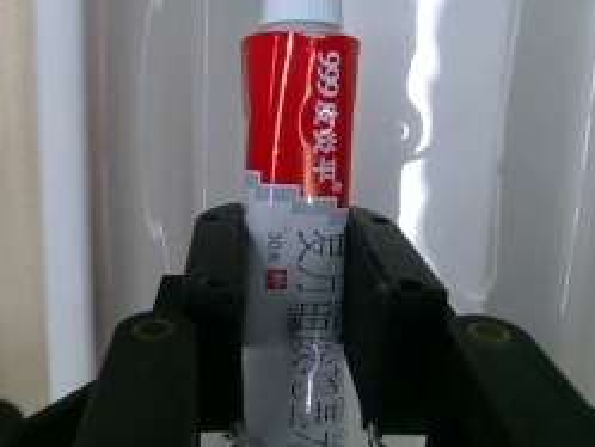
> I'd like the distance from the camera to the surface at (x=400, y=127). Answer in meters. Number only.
0.207
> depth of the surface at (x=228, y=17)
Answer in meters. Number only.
0.191
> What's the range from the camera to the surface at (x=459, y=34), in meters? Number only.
0.203
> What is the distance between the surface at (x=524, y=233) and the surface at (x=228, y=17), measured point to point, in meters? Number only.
0.146
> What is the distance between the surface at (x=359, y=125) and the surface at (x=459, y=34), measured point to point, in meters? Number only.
0.051
